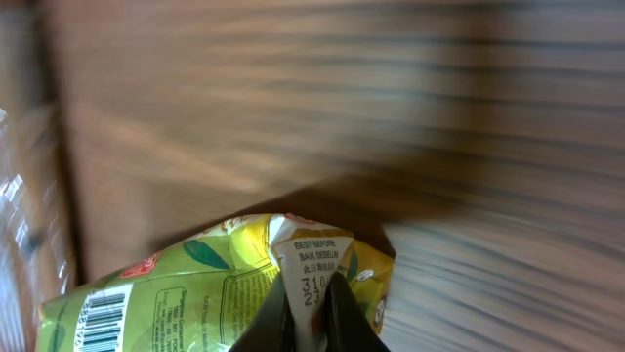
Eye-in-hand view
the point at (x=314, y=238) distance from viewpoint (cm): 9.4
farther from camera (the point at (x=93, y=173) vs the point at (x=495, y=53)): point at (x=93, y=173)
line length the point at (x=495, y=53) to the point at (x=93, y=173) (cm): 17.3
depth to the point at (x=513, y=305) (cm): 9.9
